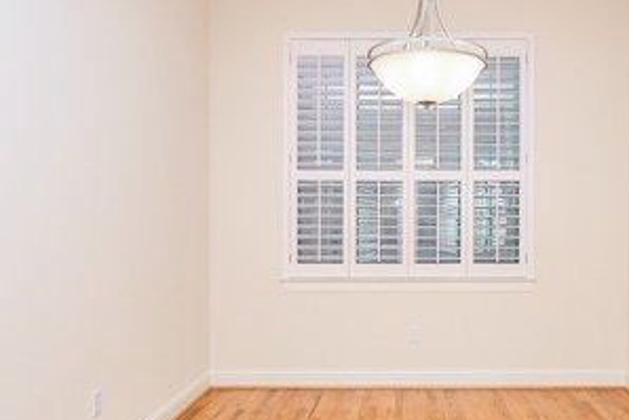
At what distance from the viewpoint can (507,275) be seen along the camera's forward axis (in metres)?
4.24

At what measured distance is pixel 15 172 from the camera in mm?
2461

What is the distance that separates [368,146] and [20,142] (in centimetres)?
248

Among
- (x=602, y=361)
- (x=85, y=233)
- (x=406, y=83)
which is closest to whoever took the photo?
(x=406, y=83)

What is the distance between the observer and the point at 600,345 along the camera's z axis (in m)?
4.12

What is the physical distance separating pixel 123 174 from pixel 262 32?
178 cm

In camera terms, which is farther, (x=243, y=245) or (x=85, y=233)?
(x=243, y=245)

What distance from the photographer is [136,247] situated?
3422 mm

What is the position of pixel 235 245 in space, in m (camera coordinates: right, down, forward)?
(-0.54, 0.26, 4.57)

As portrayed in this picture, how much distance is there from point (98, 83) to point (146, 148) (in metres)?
0.57

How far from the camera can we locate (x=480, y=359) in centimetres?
427

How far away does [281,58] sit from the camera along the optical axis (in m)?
4.51

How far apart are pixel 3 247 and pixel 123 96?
1169 millimetres

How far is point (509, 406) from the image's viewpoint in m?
3.83

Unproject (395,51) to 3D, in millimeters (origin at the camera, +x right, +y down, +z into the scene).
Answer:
(334, -631, 2371)

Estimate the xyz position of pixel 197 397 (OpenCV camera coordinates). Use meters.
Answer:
(-0.76, 1.28, 4.33)

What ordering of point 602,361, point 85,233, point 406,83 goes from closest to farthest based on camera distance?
point 406,83
point 85,233
point 602,361

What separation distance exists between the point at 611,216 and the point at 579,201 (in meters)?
0.26

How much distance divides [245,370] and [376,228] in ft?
4.59

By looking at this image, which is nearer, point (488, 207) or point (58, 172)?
point (58, 172)

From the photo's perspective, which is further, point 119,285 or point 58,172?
point 119,285

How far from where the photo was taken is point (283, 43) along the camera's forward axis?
4.51 metres

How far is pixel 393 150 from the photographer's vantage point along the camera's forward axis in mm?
4431
